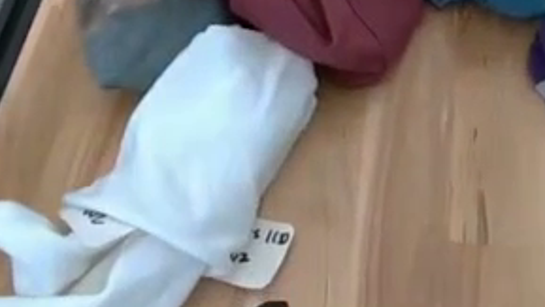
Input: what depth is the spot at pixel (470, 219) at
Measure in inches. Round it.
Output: 11 in
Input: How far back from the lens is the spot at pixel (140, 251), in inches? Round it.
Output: 10 in
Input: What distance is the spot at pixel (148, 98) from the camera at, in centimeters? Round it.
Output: 28 cm
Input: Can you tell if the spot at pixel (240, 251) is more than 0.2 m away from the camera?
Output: yep
